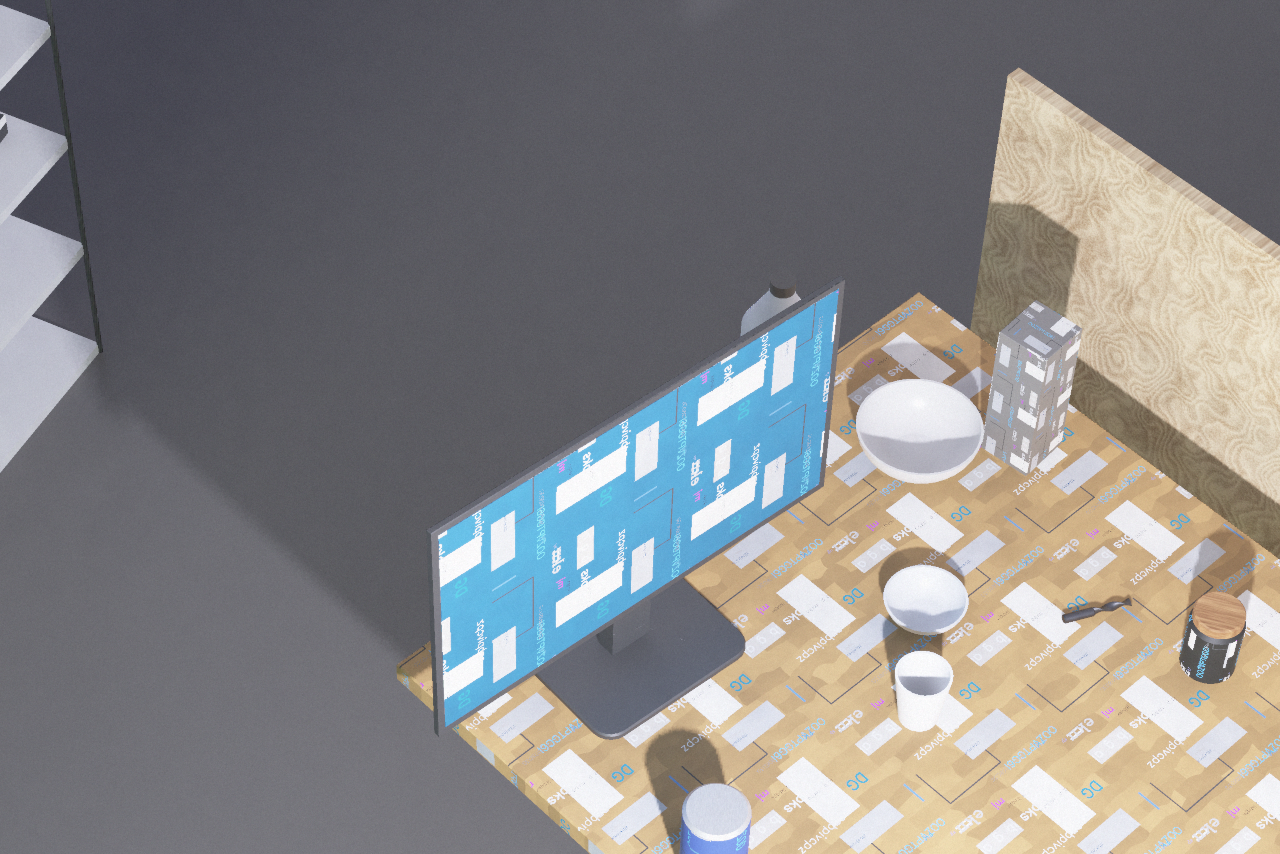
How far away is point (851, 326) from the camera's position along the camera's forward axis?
5065mm

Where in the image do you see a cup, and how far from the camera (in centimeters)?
[921, 689], 369.8 centimeters

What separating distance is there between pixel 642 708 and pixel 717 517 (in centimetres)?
23.2

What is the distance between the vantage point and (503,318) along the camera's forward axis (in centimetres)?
505.9

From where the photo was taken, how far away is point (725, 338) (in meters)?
5.042

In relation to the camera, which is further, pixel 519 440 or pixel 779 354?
pixel 519 440

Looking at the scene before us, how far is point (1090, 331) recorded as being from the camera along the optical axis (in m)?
4.136

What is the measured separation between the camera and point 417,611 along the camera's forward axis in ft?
15.355

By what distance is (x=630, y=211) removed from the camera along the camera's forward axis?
5.218 m

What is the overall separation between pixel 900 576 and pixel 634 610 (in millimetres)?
325

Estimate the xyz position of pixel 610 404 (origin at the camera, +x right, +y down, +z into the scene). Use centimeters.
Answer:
(-4.5, -3.4, 494.8)

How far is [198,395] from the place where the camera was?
494.0 centimetres

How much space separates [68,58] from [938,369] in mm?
1979

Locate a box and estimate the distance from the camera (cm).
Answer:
(1031, 387), 382.6 cm

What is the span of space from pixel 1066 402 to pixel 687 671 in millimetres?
581

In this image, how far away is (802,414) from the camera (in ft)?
12.012

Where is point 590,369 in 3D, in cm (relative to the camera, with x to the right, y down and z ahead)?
(-7.6, -8.8, 499.4)

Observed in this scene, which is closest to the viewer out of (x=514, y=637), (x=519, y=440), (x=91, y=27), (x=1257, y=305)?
(x=514, y=637)

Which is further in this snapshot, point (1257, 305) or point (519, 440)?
point (519, 440)
